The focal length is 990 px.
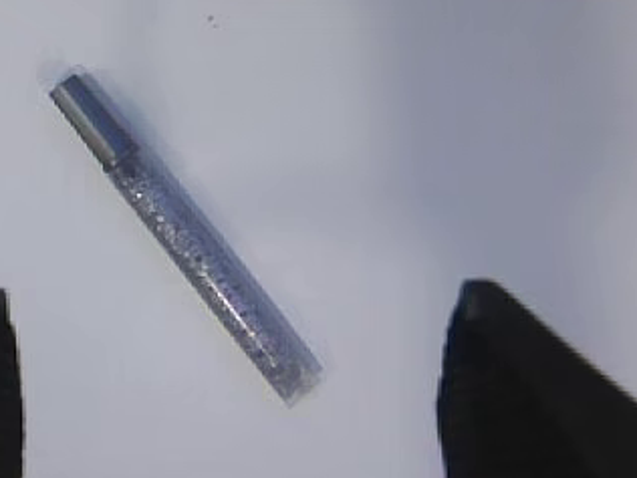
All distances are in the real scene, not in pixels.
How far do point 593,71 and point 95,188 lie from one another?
0.167 meters

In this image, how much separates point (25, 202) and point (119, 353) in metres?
0.060

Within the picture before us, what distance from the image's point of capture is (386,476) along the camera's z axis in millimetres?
349

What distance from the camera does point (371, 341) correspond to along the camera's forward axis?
34.0 centimetres

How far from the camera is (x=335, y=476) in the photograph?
0.349 m

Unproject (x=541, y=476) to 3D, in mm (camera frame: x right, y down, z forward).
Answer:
(19, 21, 94)

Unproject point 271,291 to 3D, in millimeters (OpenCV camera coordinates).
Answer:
(-16, 17, 336)

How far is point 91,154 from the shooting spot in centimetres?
32.5

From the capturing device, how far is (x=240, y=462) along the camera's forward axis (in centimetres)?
34.8

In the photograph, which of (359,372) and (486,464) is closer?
(486,464)

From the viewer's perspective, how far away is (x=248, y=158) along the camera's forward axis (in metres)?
0.326

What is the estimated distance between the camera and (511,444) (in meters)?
0.101

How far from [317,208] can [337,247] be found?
0.57 inches

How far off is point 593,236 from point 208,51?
13.9cm

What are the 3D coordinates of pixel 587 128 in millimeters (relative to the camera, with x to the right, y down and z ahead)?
(86, -36, 326)

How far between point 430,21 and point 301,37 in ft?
0.138

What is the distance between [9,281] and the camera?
0.334m

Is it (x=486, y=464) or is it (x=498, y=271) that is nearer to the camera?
(x=486, y=464)

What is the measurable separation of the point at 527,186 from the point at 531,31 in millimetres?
50

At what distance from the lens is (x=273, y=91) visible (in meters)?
0.322

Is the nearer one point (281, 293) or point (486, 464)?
point (486, 464)
